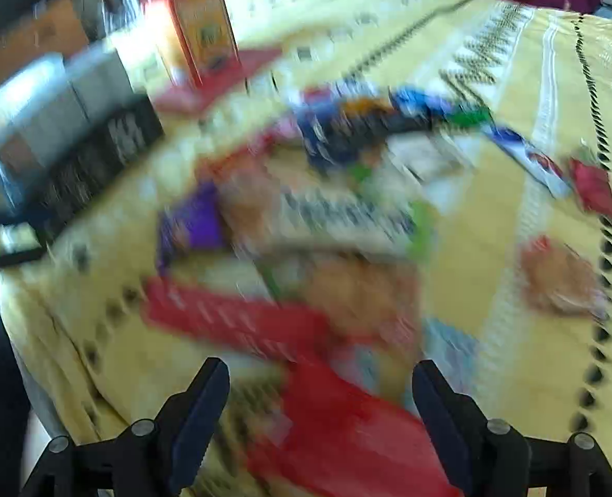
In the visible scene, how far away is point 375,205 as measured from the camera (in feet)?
0.617

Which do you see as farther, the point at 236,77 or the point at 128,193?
the point at 236,77

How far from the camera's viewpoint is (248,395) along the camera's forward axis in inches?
6.47

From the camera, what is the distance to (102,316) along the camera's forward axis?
0.657ft

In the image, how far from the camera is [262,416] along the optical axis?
15.5 centimetres

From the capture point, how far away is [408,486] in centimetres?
11.5

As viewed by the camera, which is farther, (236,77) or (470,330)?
(236,77)

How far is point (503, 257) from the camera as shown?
0.198m

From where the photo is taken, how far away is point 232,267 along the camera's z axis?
0.221 m

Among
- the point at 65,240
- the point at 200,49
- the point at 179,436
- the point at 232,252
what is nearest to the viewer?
the point at 179,436

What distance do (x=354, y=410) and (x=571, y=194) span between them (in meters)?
0.274

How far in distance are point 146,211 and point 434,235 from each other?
0.244 m

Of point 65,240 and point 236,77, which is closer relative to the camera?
point 65,240

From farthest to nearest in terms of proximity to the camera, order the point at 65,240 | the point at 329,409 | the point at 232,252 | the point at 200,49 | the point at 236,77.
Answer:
the point at 236,77 → the point at 200,49 → the point at 65,240 → the point at 232,252 → the point at 329,409

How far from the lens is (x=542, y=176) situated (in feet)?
0.738

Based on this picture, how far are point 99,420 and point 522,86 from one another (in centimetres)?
57.4

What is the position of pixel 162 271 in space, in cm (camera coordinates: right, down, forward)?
(-11.0, 1.5, 22.5)

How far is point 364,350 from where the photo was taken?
0.156 meters

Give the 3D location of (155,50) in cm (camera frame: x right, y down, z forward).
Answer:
(-30.4, -40.9, 49.8)

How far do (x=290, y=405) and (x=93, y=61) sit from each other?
1.117 ft

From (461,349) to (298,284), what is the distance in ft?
0.345

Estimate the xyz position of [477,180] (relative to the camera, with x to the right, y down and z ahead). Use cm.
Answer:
(14.4, -6.1, 23.8)

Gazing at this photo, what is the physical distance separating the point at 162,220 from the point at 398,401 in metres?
0.212
